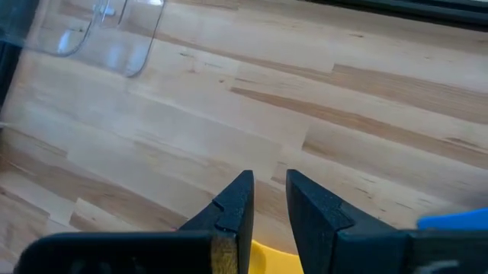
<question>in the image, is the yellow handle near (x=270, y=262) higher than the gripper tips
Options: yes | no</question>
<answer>no</answer>
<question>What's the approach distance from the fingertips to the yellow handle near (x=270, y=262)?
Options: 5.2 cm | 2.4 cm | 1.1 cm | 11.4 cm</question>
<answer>11.4 cm</answer>
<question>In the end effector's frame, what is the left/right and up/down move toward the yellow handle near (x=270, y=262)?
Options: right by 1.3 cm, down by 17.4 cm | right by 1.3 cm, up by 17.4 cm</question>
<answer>right by 1.3 cm, down by 17.4 cm</answer>
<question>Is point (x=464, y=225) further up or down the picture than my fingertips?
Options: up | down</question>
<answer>down</answer>
